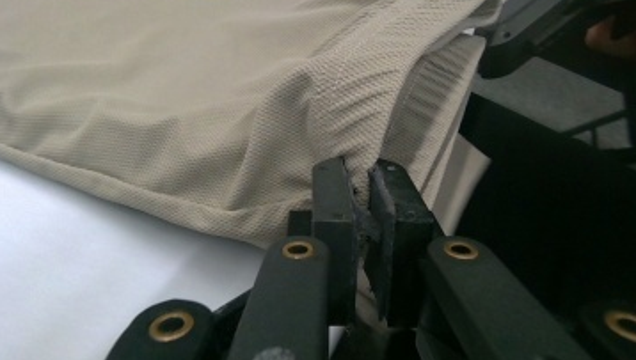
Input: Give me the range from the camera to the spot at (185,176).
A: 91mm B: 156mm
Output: B
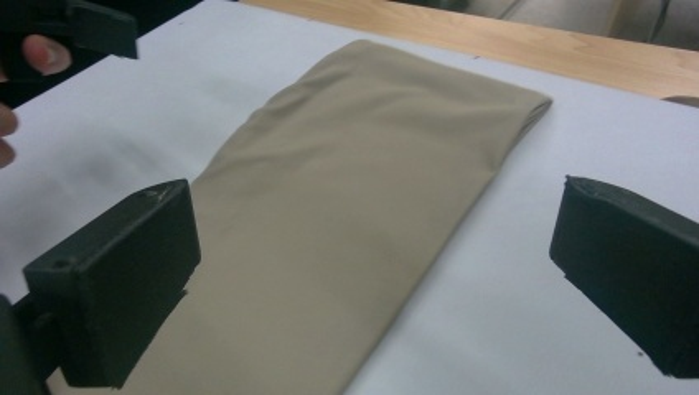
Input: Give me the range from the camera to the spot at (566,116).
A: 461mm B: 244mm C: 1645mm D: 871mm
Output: B
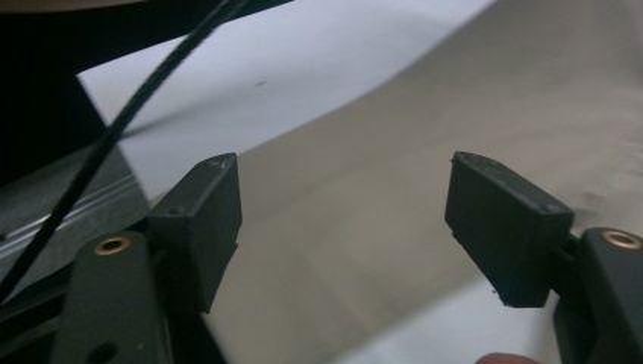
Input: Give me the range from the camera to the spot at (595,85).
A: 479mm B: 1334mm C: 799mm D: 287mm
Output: D
